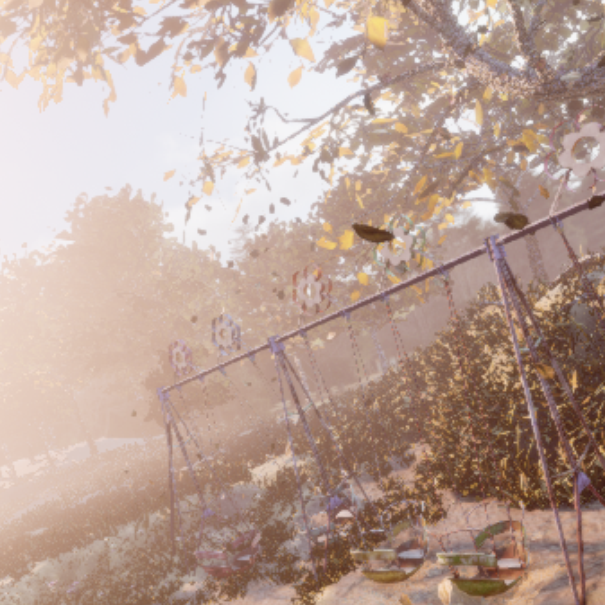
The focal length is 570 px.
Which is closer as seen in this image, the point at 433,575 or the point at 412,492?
the point at 433,575

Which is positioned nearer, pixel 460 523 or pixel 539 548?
pixel 539 548

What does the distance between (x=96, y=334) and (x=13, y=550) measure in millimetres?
28005

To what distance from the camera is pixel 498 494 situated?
611 inches

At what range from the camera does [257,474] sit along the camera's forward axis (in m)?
26.7

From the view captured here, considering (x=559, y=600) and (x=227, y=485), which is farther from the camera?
(x=227, y=485)

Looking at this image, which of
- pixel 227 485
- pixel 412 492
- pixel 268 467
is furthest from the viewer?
pixel 268 467

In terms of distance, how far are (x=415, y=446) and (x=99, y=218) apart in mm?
45366

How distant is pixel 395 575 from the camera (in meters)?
12.1

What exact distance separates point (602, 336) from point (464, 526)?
6.28 meters

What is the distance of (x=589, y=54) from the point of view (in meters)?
43.4

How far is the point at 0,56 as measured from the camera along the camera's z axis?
25506 millimetres

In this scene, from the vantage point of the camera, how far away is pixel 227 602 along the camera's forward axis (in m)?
14.7

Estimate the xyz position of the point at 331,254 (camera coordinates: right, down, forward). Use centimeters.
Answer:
(226, -381, 5452)

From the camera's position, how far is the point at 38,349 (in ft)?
215

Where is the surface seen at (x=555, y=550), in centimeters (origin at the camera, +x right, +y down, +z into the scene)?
(525, 527, 1212)

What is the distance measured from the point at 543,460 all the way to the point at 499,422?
7569 millimetres

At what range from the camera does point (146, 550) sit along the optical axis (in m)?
22.5

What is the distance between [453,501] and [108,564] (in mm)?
13921

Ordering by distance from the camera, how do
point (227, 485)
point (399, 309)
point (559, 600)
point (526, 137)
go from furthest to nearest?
point (399, 309) → point (526, 137) → point (227, 485) → point (559, 600)

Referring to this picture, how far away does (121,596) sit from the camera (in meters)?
17.3

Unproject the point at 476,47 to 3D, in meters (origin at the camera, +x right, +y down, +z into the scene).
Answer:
(5.70, -8.34, 22.61)

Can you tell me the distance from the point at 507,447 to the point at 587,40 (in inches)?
1454
